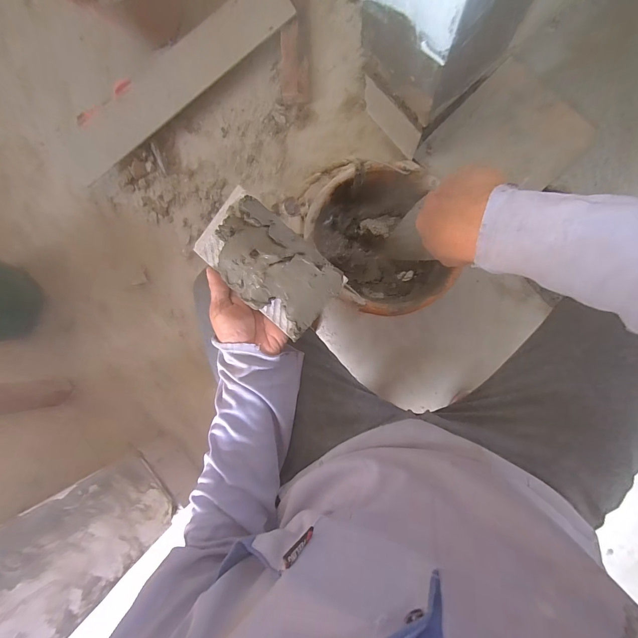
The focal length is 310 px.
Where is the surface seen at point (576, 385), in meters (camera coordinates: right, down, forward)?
(0.288, 0.075, 0.347)

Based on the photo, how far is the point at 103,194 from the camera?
2.454 feet

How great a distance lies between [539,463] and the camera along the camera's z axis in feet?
1.124

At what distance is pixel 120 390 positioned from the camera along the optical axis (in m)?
0.711

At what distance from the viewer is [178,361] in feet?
2.372

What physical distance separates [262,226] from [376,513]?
0.283 meters

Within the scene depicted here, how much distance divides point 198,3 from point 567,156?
0.905m

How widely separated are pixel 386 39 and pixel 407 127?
0.150 m

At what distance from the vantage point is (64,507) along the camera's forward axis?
1.402 feet

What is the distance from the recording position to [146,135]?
72.2 cm

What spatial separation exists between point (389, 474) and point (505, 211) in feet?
0.770

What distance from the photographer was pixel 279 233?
32.7 cm

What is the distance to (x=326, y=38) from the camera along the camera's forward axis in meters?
0.691

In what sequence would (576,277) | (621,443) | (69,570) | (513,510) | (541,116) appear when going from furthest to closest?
(541,116) → (69,570) → (621,443) → (513,510) → (576,277)

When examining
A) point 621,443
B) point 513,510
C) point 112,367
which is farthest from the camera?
point 112,367

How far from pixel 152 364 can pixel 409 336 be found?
0.582 metres

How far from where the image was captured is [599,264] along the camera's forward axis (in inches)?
7.23

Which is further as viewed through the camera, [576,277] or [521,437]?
[521,437]

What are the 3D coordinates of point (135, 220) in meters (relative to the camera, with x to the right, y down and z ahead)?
(-0.435, -0.233, 0.736)

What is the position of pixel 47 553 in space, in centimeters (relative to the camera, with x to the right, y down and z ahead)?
(-33.2, 28.7, 38.0)

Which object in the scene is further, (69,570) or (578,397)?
(69,570)

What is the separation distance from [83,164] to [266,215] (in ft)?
2.244
